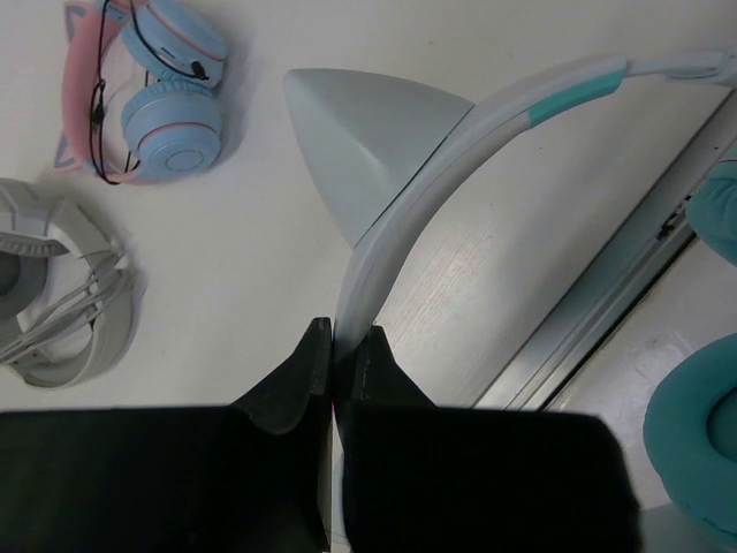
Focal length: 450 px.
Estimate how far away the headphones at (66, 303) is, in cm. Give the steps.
Real size ≈ 19.4 cm
Endpoints: (66, 199), (66, 385)
Size in pixels = 385 - 199 = 186 px
Depth = focal length · real size / size in pixels = 450 · 19.4 / 186 = 46.9 cm
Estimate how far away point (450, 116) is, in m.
0.114
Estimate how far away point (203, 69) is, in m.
0.359
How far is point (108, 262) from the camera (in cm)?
45.2
